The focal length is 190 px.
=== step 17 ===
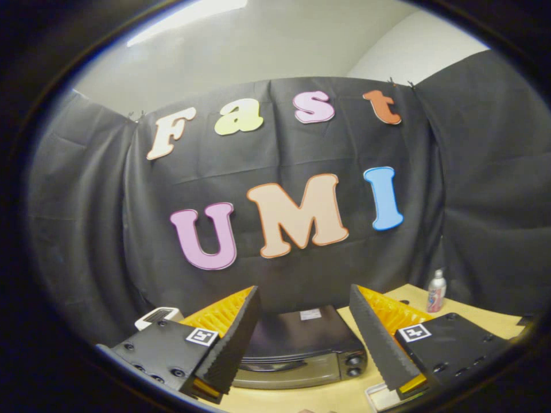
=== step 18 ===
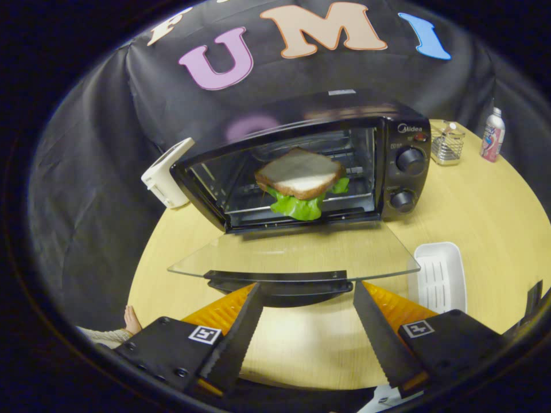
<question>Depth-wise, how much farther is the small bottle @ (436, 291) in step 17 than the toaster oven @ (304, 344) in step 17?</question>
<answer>115 mm</answer>
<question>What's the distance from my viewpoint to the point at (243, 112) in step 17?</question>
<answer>791 mm</answer>
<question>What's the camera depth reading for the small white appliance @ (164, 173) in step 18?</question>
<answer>455 mm</answer>
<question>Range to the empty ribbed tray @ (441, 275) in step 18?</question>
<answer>159 mm</answer>
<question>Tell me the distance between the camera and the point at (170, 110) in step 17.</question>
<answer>818 mm</answer>
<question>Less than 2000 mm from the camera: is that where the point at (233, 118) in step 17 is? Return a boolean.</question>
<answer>True</answer>
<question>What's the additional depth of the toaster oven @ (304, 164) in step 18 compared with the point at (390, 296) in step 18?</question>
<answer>188 mm</answer>
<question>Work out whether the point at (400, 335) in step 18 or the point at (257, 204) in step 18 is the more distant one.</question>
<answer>The point at (257, 204) in step 18</answer>
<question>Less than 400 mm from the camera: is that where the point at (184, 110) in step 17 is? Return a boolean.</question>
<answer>False</answer>
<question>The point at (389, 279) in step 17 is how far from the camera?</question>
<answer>691 mm</answer>
